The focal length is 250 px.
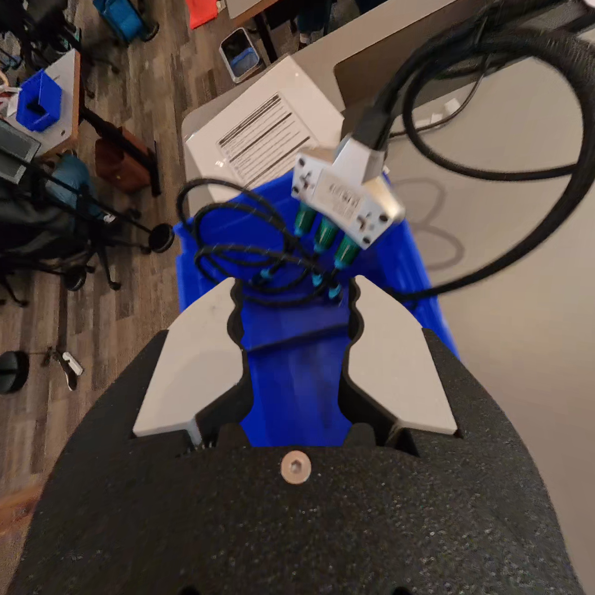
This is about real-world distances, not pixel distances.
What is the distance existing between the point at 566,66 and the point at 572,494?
29.8cm

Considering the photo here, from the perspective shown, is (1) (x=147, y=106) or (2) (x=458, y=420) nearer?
(2) (x=458, y=420)

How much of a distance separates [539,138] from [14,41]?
6.284 metres

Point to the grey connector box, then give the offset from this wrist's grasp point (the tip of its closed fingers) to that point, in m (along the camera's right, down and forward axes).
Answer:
[347, 196], offset (0.039, -0.066, 0.044)

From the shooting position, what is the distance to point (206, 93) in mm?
2159

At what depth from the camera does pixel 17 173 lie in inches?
49.67

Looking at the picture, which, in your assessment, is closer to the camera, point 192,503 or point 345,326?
point 192,503

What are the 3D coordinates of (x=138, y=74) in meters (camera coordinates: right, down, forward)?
(-1.623, -2.286, 2.555)

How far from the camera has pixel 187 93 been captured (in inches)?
88.20

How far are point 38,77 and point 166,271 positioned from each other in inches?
52.35

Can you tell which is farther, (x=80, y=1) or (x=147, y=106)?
(x=80, y=1)

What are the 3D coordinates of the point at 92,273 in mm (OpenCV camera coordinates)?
(-1782, -211, 2170)

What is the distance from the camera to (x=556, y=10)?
281mm

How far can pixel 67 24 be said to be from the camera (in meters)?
2.373

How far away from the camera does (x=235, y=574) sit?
0.038 metres

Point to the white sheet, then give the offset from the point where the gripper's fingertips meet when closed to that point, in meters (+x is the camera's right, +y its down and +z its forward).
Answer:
[257,138], offset (-0.061, -0.235, 0.241)

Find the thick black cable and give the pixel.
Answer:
(547, 161)

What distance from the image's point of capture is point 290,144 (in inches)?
14.32

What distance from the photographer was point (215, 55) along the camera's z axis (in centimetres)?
221.6

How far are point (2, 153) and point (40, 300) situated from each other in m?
1.704
